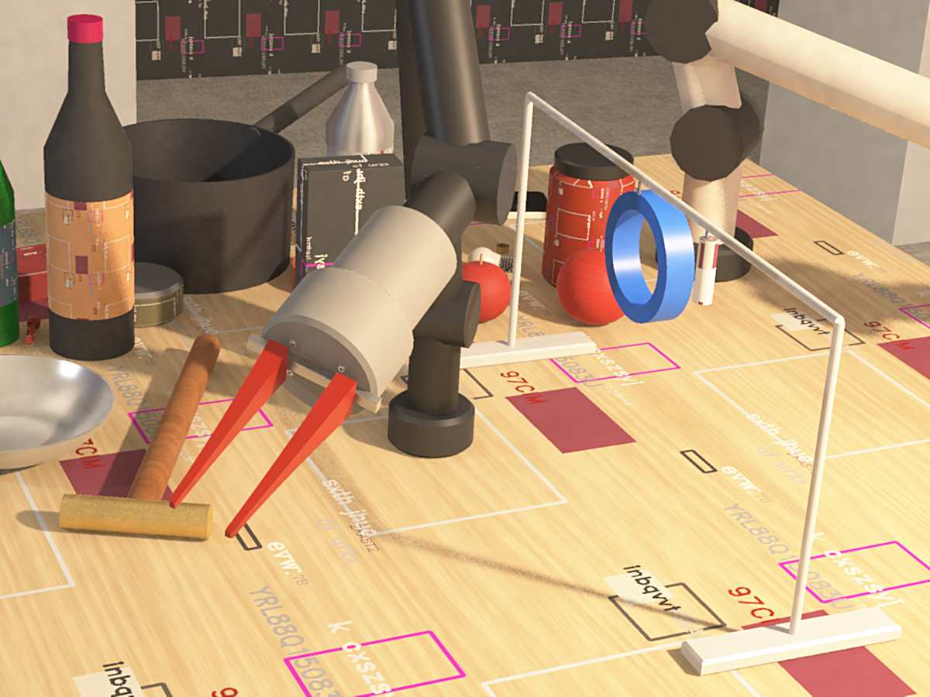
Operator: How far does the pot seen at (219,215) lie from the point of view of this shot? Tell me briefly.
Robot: I'd estimate 186 cm.
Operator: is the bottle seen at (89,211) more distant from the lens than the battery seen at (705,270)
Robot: yep
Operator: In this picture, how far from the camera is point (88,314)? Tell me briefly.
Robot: Looks like 171 cm.
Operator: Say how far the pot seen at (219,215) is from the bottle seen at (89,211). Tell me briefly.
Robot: Roughly 20 cm.
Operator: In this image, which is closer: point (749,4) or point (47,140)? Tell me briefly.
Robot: Pretty sure it's point (47,140).
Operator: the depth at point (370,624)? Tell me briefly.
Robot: 136 cm, roughly.
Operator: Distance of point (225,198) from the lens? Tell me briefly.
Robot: Depth: 185 cm.
